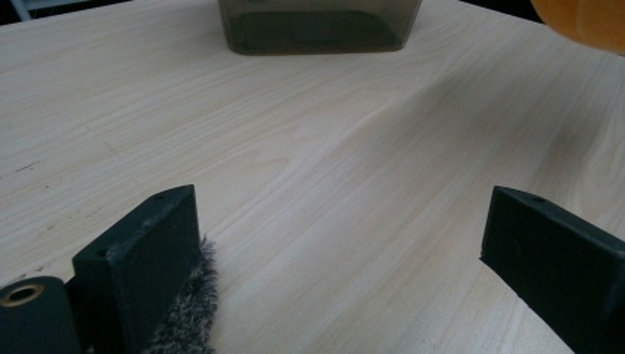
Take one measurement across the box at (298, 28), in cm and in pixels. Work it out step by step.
Physical span ≈ 19.1 cm
Opposite edges: (223, 28), (411, 28)
Span in pixels = 411 − 223 = 188 px
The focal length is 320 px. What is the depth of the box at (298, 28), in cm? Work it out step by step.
Distance from the camera = focal length × physical span / span in pixels = 320 × 19.1 / 188 = 32.5 cm
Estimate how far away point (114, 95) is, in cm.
26.0
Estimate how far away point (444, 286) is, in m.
0.158
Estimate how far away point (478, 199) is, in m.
0.201
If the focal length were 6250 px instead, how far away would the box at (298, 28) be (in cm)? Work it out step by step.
Distance from the camera = focal length × physical span / span in pixels = 6250 × 19.1 / 188 = 635.0 cm
